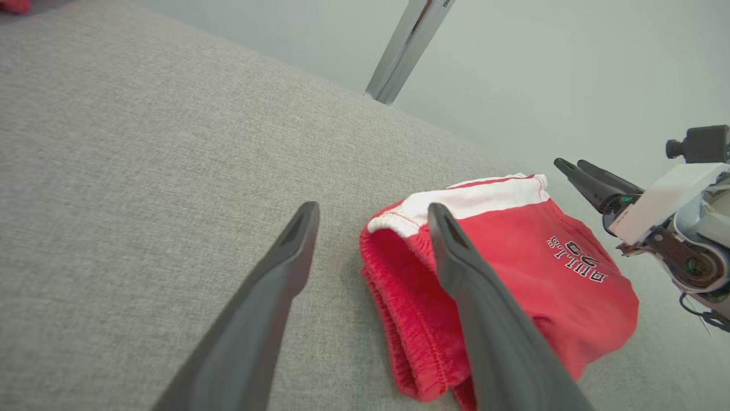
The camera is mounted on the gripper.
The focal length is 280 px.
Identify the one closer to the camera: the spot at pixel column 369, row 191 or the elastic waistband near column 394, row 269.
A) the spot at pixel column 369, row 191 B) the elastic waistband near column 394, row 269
B
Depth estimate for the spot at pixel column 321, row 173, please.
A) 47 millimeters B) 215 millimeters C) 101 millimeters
B
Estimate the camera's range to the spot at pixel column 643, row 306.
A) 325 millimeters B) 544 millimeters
A
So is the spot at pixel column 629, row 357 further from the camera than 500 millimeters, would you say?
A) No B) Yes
A
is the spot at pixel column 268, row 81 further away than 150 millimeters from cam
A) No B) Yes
B
